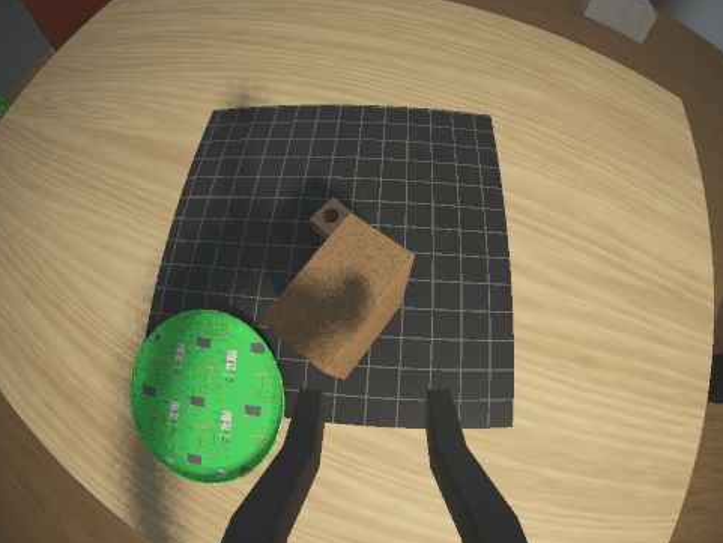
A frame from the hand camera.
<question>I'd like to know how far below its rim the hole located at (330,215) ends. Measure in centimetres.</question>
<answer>2.4</answer>
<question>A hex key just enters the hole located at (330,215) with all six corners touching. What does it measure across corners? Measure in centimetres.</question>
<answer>1.9</answer>
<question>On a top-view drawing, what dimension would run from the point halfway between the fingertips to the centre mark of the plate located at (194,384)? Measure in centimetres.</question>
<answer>19.2</answer>
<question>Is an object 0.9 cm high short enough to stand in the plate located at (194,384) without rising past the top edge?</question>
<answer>yes</answer>
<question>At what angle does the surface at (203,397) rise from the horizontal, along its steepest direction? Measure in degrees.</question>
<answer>0</answer>
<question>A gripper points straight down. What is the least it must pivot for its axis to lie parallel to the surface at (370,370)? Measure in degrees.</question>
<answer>90</answer>
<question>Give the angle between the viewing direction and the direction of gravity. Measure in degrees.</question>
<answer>19</answer>
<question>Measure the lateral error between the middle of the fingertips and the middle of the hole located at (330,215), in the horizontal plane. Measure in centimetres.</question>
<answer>20.1</answer>
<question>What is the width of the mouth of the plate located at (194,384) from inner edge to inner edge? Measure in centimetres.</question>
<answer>19.4</answer>
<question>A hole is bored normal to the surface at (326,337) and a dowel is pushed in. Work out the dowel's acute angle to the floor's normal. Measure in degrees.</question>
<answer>0</answer>
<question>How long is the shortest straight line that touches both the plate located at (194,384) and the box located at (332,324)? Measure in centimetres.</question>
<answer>3.0</answer>
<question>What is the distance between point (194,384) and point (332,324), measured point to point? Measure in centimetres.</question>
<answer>23.4</answer>
